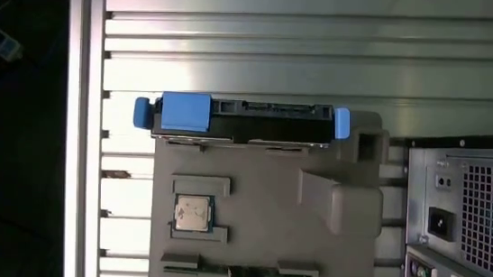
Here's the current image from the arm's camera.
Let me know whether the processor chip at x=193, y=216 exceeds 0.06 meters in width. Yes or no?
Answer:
no
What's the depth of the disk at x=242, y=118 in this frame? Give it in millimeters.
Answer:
about 199 millimeters
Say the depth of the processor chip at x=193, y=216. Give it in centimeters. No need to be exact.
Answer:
about 34 centimeters
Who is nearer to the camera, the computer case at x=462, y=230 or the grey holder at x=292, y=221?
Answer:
the computer case
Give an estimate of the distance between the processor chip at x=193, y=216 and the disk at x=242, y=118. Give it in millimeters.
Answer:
about 166 millimeters
